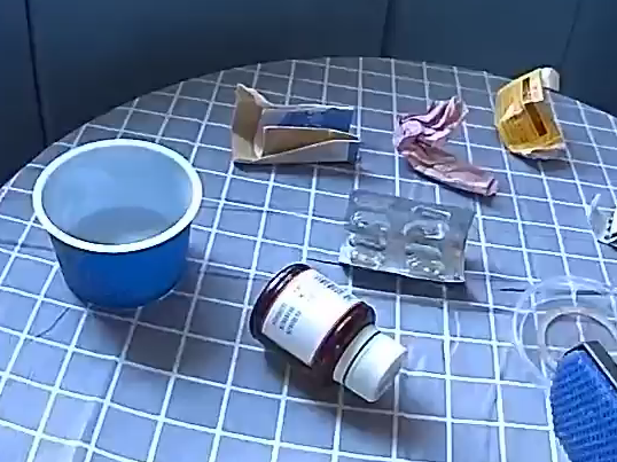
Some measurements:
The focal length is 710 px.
After a horizontal flip of the image, would the pink wrapper sit on the left side of the blue cup?
yes

If an outpainting tool extended the scene outward past the yellow packet at pixel (529,110), away from the pink wrapper, which border would grow, left or right?
right

If a text caption were centered exactly between the yellow packet at pixel (529,110) and the blue cup, on which side of the caption would the blue cup be: left or right?
left

If objects in the photo were listed from top to bottom, which of the blister pack or the yellow packet at pixel (529,110) would come earlier?
the yellow packet

If a hook dragged the blister pack horizontally until it lined up with the picture's centre, would it move right or left?
left

